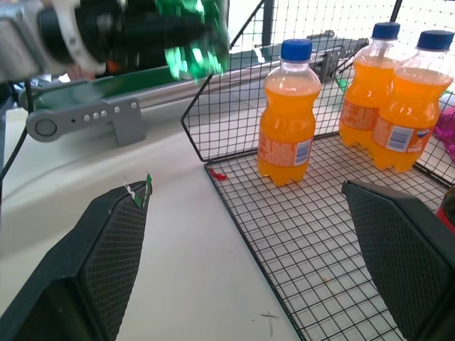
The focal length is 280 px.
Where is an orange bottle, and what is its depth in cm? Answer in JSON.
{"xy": [368, 90], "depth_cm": 35.1}
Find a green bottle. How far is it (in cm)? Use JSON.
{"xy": [202, 58], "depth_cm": 24.2}
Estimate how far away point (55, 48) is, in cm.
23.2
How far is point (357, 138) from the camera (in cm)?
38.6
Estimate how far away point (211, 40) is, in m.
0.24
